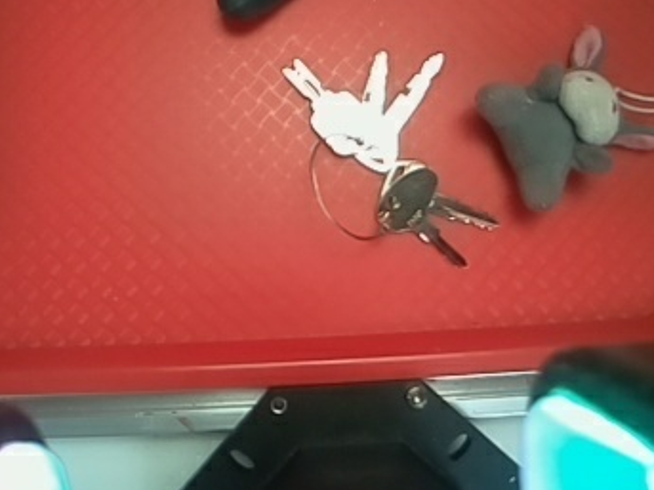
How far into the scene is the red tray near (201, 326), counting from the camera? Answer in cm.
~28.6 cm
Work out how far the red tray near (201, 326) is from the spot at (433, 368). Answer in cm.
~10.5 cm
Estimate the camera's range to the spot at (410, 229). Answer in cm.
~28.8 cm
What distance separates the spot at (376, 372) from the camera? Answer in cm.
~27.4 cm
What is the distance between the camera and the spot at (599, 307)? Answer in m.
~0.296 m
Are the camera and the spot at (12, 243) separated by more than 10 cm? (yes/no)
yes
